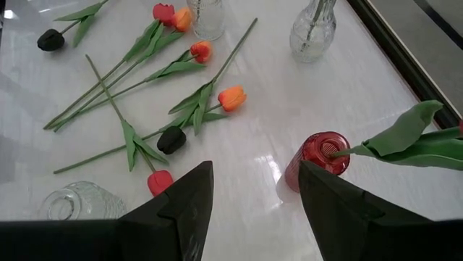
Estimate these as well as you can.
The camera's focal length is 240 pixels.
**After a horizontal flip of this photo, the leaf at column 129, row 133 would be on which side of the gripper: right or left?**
right

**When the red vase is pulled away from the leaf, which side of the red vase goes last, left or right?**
left

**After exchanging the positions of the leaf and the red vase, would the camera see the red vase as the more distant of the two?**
yes

